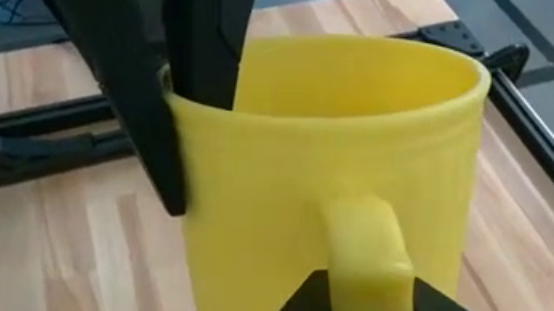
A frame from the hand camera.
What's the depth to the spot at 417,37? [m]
Approximately 0.642 m.

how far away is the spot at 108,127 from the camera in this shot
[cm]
I'd say 55.9 cm.

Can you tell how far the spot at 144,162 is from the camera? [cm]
12.7 cm from the camera.

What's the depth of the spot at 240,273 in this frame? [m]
Maybe 0.131 m.

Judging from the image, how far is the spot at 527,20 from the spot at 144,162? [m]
About 2.357 m apart.

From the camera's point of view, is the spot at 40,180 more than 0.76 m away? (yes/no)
No

